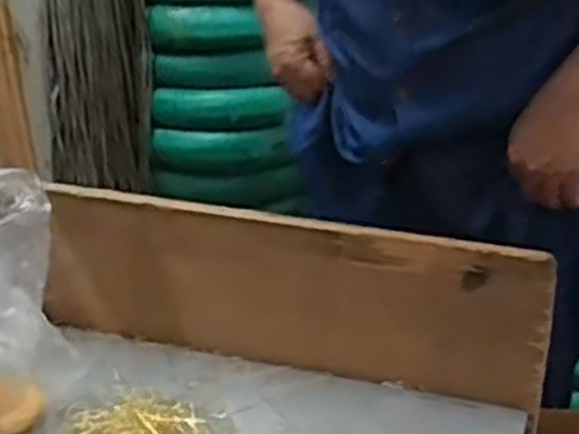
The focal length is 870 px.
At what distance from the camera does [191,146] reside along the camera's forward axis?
186.6cm

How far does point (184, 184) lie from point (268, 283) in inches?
44.90

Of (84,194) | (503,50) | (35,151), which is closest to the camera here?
(84,194)

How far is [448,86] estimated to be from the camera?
101.5cm

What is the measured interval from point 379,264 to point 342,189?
0.446 m

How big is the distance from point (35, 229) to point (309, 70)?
0.565 metres

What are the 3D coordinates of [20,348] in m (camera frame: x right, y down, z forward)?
(-0.209, 0.103, 0.682)

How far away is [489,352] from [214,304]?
26.3cm

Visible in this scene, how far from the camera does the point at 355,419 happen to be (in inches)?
28.10

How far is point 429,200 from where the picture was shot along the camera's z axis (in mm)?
1062

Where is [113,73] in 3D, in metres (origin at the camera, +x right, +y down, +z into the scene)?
(-0.358, -0.291, 1.822)

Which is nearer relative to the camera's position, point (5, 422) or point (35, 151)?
point (5, 422)

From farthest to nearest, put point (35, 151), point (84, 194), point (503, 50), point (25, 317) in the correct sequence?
point (35, 151), point (503, 50), point (84, 194), point (25, 317)

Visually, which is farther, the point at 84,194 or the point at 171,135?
the point at 171,135

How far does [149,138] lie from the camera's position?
188.1 centimetres

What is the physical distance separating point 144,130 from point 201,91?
0.516 ft

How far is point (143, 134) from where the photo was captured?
1872mm

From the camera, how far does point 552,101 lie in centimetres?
101.6

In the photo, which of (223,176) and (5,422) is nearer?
(5,422)

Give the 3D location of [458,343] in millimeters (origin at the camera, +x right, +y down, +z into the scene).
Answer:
(147, 110, 744)

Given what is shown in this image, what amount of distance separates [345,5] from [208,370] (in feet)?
1.670

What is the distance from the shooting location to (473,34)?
0.984 m

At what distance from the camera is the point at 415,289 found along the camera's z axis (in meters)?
0.730
